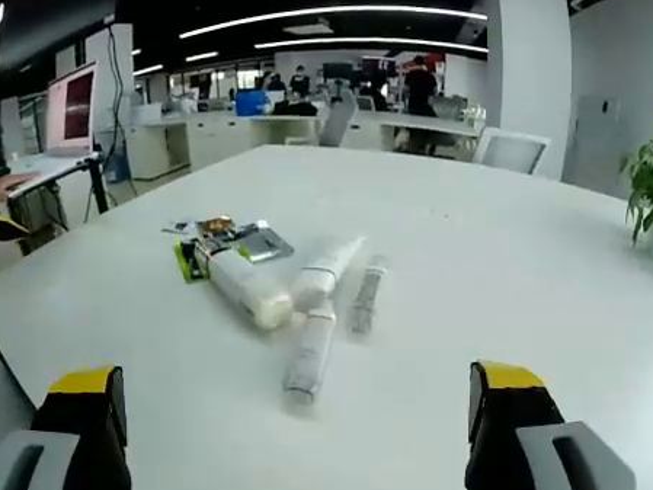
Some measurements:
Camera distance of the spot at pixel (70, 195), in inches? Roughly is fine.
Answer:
approx. 60 inches
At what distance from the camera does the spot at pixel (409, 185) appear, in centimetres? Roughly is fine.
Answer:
approx. 75 centimetres
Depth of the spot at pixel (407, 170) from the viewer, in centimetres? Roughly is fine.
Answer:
approx. 89 centimetres
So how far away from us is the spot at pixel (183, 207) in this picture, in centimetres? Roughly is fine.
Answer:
approx. 61 centimetres
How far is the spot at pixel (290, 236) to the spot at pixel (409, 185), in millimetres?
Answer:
approx. 401 millimetres
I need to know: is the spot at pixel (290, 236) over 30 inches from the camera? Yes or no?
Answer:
no
